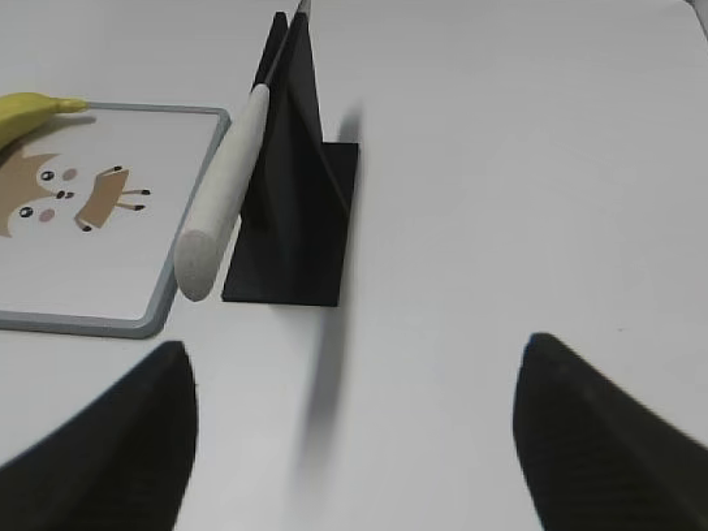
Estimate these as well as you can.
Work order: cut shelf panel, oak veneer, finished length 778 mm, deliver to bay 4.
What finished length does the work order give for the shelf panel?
778 mm
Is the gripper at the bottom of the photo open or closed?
Open
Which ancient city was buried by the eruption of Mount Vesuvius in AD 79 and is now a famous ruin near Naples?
Pompeii
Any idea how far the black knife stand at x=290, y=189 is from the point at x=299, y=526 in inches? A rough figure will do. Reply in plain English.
Best guess: 8 in.
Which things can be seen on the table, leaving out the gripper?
Banana, cartoon-printed tray, black stand, pale rod
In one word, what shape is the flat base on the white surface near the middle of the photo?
Rectangular
